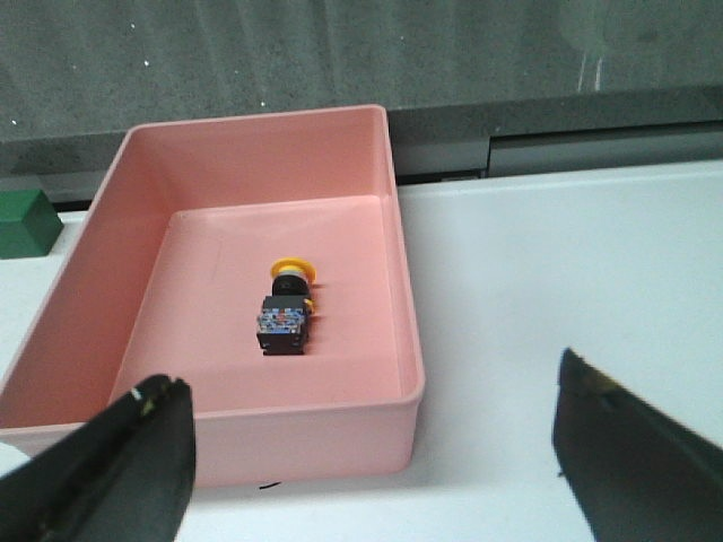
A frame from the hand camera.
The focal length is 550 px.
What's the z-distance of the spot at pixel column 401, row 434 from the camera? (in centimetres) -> 32.3 centimetres.
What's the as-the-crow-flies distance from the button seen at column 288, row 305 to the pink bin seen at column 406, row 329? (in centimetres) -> 12.1 centimetres.
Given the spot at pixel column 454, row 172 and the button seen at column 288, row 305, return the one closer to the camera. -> The button seen at column 288, row 305.
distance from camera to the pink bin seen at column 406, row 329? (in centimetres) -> 35.6 centimetres.
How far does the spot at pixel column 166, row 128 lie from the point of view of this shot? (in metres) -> 0.523 metres.
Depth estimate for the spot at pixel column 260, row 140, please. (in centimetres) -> 53.4 centimetres.
